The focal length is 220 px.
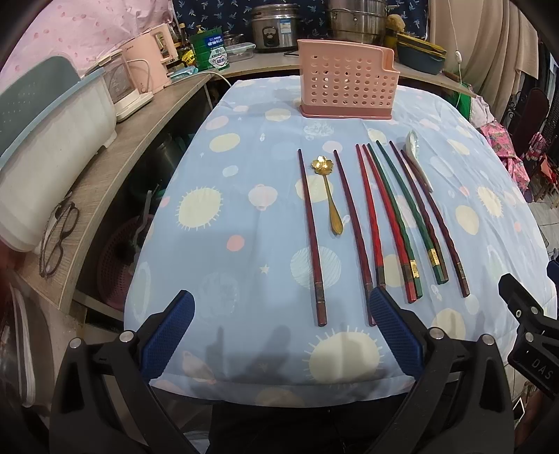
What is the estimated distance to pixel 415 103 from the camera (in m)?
0.406

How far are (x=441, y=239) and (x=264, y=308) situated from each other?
21.2 cm

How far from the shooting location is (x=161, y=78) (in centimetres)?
51.9

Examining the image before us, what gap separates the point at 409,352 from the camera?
0.062m

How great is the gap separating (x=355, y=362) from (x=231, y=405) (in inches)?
4.92

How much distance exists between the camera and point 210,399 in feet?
0.492

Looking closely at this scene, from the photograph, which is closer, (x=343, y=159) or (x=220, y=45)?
(x=343, y=159)

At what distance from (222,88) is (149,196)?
520 mm

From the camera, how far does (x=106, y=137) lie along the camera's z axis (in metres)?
0.326

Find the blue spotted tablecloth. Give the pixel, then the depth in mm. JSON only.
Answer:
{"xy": [244, 217], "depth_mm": 242}

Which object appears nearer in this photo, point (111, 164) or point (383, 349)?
point (383, 349)

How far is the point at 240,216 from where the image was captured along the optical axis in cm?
24.3

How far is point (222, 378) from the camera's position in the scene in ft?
0.497

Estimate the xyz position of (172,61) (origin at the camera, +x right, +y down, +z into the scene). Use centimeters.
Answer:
(-48.3, -74.1, 66.3)

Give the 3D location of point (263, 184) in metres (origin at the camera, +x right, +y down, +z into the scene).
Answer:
(-0.020, -0.053, 0.267)

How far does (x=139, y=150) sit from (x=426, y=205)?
0.455 m

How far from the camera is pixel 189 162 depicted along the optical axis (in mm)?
316

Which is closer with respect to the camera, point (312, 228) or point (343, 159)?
point (312, 228)

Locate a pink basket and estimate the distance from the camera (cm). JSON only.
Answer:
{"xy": [347, 82], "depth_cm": 29.3}
